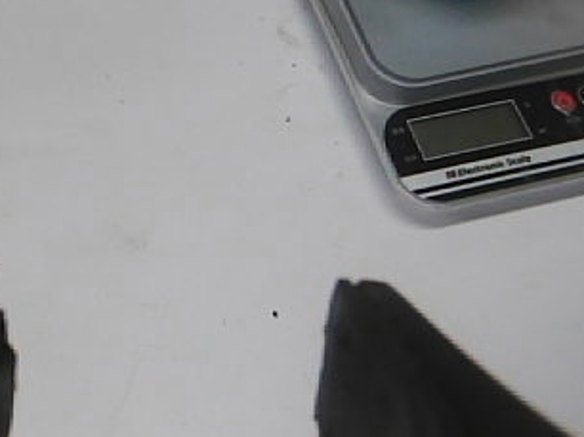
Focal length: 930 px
Q1. How far is the point at (x=134, y=229) from me, looking through this camera?
A1. Its depth is about 15.8 inches.

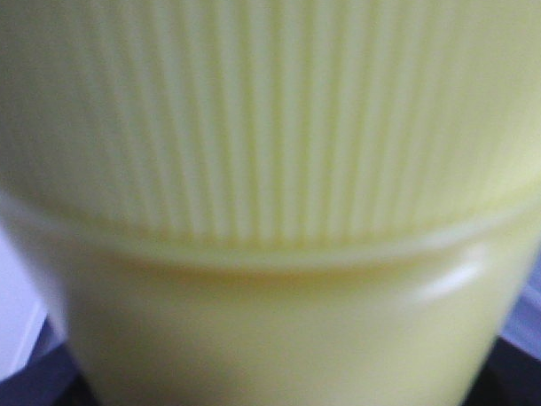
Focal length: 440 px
Q2. How far is the point at (x=517, y=58) from me, looking through this camera?
A2. Its depth is about 3.6 inches.

